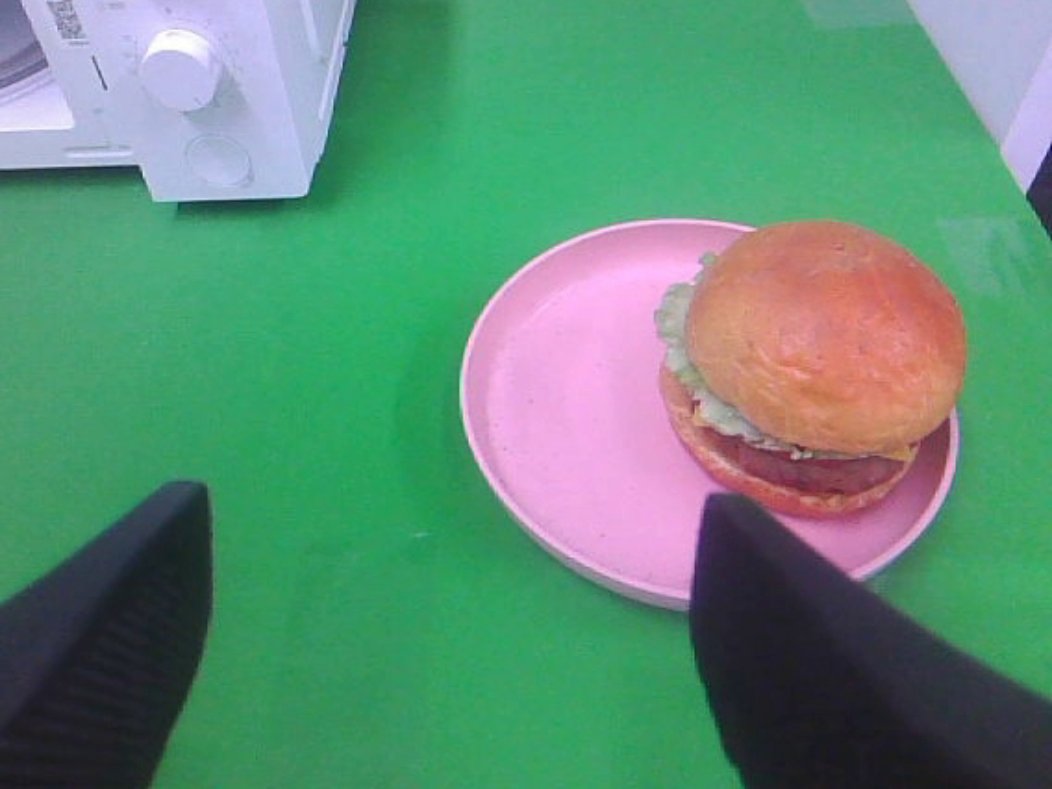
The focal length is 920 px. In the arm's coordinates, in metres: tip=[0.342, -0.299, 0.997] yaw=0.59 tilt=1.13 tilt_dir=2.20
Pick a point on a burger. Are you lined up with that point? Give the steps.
Burger: at (815, 365)
Going straight down, the gripper lands: below the image
Error right in the image ≈ 0.121 m
Error up in the image ≈ 0.155 m
Image right, in the arm's axes = (cos(yaw), sin(yaw)) = (cos(0.59), sin(0.59)) = (0.831, 0.556)
Image up, in the arm's axes = (-sin(yaw), cos(yaw)) = (-0.556, 0.831)
Move = error right · image right + error up · image up = 0.121 · (0.831, 0.556) + 0.155 · (-0.556, 0.831) = (0.014, 0.196) m
New position = tip + move = (0.342, -0.299) + (0.014, 0.196) = (0.356, -0.103) m
Distance to move = √(0.014² + 0.196²) = 0.196 m
Lined up (within 0.02 m)? 0.196 ≥ 0.02, so no
